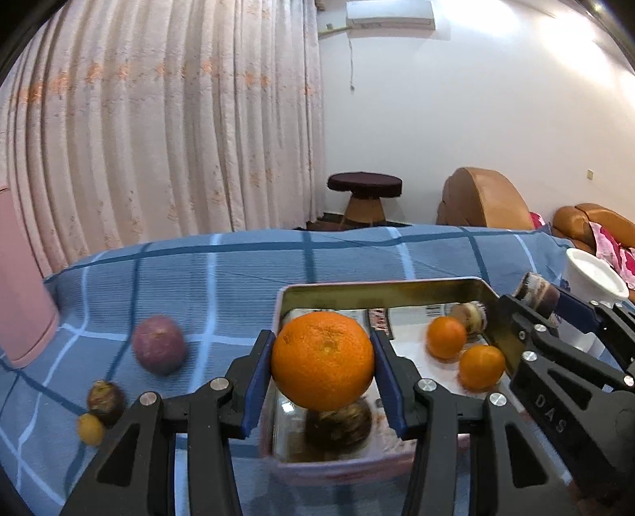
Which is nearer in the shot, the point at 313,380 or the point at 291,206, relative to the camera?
the point at 313,380

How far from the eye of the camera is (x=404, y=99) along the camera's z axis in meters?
1.878

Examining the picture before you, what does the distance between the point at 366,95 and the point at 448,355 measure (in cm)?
248.2

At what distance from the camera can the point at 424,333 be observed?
0.214m

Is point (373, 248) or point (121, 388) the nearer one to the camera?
point (121, 388)

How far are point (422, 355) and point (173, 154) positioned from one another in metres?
1.254

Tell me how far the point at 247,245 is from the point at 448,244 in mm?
236

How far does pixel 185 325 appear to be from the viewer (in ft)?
0.725

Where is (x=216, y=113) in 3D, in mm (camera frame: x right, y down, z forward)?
(-546, -792, 1113)

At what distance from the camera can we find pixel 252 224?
163.1cm

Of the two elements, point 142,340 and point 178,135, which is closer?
point 142,340

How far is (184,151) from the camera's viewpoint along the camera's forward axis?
40.04 inches

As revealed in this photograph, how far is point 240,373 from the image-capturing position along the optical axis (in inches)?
3.16

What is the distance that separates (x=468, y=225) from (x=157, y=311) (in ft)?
4.507

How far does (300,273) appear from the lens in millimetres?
255

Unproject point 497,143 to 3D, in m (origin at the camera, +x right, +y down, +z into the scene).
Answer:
(1.653, -1.092, 1.686)

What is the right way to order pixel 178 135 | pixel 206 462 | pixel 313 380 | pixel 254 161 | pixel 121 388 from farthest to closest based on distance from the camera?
pixel 254 161, pixel 178 135, pixel 121 388, pixel 313 380, pixel 206 462

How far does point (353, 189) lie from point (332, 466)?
1937 millimetres

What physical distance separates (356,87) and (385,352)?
8.413 ft

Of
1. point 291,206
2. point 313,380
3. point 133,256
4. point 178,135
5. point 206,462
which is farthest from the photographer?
point 291,206

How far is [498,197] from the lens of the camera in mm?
951

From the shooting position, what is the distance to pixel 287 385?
0.091 meters

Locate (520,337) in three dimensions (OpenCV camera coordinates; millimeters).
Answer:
(112, 42, 98)
